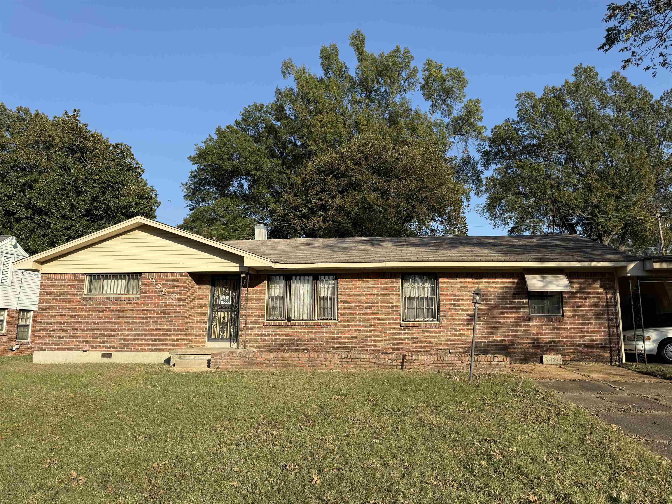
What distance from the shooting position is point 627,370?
1188 cm

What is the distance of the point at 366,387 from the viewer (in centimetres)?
910

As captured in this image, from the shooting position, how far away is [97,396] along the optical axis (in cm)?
930

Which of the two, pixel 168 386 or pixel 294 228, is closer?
pixel 168 386

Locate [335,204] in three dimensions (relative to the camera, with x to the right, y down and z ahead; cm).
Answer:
(-4, -276, 2795)

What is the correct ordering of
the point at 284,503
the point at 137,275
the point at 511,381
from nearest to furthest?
the point at 284,503 → the point at 511,381 → the point at 137,275

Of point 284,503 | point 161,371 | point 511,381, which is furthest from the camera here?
point 161,371

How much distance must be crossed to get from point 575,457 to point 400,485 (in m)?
2.18

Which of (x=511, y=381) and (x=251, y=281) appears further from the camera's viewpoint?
(x=251, y=281)

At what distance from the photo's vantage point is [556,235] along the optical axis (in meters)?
17.1

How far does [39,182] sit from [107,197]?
387 cm

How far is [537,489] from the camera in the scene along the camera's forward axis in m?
4.74

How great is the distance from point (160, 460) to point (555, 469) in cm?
455

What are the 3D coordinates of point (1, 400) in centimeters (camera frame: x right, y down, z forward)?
(-642, 285, 920)

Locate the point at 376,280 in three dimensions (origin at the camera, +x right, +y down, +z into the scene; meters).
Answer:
(1.16, 0.83, 13.84)

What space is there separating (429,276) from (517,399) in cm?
600

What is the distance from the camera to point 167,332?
540 inches

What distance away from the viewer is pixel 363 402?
26.2 ft

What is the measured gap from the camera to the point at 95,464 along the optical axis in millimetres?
5742

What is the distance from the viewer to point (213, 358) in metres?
11.8

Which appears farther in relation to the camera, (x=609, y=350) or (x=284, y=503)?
(x=609, y=350)

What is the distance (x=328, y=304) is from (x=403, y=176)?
15445mm

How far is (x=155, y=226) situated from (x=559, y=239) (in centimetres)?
1308
